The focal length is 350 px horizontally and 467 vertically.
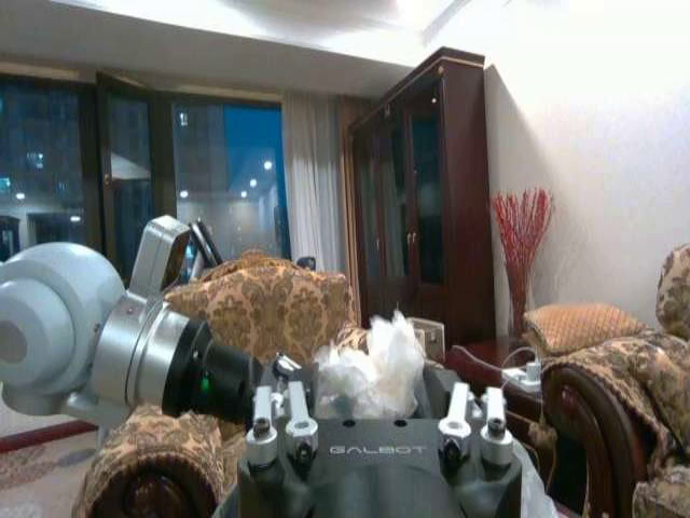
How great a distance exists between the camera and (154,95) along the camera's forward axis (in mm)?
3371

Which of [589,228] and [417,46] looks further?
[417,46]

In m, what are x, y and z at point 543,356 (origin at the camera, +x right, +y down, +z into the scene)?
(0.983, 0.348, 1.758)

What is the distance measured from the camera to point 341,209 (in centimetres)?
410.9

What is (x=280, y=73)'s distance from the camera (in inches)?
129.50

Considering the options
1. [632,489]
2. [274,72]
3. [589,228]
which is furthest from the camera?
[274,72]

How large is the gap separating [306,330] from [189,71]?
7.711 feet

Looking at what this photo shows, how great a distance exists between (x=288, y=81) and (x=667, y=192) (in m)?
2.948

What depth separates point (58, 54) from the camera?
272.9 cm

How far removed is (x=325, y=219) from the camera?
4.028 metres

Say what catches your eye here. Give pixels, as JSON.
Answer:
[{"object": "wad", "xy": [373, 364]}]

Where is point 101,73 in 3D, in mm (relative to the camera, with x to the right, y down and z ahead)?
(-2245, -1297, 3160)

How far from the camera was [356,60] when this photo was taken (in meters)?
3.211

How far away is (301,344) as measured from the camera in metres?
1.766

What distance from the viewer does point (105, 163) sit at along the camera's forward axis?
10.511 ft

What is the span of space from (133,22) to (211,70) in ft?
2.345

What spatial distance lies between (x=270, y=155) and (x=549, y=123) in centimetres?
267.2

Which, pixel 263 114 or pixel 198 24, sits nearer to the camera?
pixel 198 24
